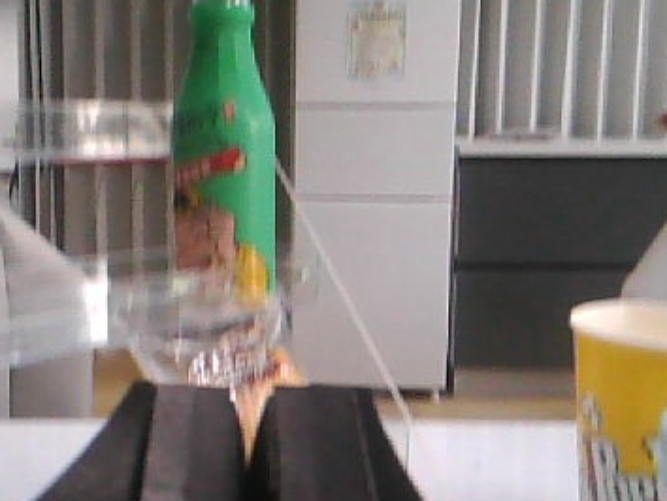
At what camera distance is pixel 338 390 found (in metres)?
0.114

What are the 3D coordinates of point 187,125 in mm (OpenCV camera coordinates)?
(-87, -75, 544)

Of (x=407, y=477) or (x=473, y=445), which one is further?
(x=473, y=445)

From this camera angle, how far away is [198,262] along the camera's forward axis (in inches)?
21.85

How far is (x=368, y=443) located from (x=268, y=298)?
47.1cm

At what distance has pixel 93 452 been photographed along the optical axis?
95 millimetres

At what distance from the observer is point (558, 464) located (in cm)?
85.4

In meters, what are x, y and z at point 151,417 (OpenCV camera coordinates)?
(-0.021, 0.019, 0.104)

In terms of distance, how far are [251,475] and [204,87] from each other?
0.458 m

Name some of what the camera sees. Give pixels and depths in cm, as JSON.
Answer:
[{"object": "yellow paper cup", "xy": [634, 407], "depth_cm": 59.2}]

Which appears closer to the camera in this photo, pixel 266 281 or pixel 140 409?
pixel 140 409

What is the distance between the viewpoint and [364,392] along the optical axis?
0.114 meters

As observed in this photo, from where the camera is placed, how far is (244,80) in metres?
0.549

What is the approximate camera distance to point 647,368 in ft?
1.907

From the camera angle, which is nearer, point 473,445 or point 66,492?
point 66,492

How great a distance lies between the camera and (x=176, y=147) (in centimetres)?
55.6

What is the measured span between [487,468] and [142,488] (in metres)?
0.785
